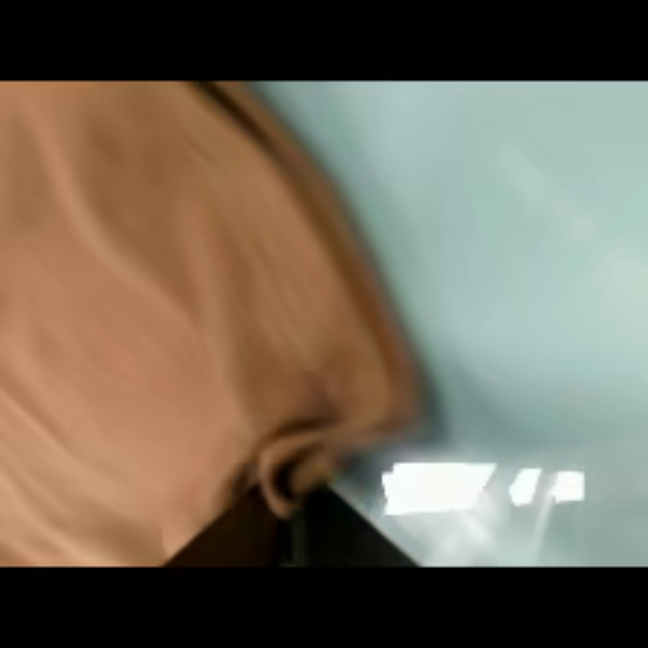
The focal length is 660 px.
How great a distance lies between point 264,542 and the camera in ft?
0.48

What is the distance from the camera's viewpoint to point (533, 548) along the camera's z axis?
6.21 inches

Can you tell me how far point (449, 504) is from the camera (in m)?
0.17

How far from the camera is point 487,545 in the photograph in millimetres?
167

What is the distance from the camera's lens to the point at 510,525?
6.24 inches

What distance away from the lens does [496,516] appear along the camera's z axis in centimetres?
16.0

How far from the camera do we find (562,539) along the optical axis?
150 millimetres
